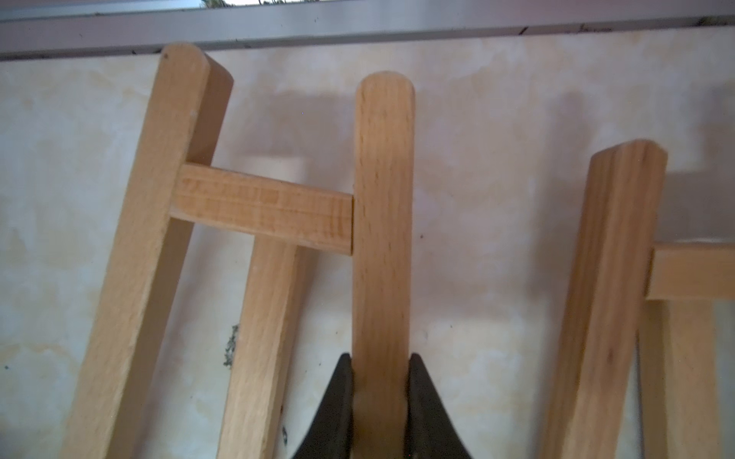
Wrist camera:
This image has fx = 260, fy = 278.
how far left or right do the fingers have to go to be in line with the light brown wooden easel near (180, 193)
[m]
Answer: Left by 0.069m.
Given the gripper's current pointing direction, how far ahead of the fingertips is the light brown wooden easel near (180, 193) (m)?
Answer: Roughly 0.024m.
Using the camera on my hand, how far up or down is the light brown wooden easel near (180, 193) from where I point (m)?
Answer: Up by 0.056m.
